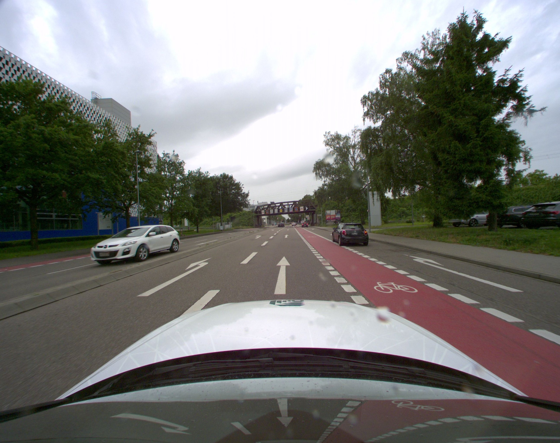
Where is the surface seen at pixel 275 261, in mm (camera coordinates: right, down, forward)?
(-323, 1576, 8204)

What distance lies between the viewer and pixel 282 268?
6.73 meters

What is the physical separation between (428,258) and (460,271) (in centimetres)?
212

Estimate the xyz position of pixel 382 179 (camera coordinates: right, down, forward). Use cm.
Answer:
(768, -314, 1634)

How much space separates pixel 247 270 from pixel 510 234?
11936 millimetres

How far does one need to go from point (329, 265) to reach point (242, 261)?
3.40m

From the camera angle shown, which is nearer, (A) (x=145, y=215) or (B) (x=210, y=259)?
(B) (x=210, y=259)

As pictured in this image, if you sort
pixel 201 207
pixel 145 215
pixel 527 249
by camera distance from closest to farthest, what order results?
pixel 527 249, pixel 145 215, pixel 201 207

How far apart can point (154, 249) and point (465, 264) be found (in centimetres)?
1280

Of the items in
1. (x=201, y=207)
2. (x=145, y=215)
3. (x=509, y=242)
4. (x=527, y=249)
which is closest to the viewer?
(x=527, y=249)

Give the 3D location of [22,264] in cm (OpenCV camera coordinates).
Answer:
(-1433, 241, 1150)

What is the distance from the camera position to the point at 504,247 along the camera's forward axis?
28.3 feet

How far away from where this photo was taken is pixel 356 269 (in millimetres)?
6621

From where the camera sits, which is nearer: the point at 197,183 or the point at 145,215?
the point at 145,215

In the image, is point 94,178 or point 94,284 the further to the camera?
point 94,178

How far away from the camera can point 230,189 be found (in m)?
54.8

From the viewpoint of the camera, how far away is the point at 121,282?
18.8 feet

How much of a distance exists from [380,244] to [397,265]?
6.19 m

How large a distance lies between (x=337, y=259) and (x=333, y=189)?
28.9 meters

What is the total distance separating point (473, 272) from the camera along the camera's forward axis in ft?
19.6

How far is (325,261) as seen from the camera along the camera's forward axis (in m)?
8.09

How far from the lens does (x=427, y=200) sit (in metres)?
17.7

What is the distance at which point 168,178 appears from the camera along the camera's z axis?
34.4 m
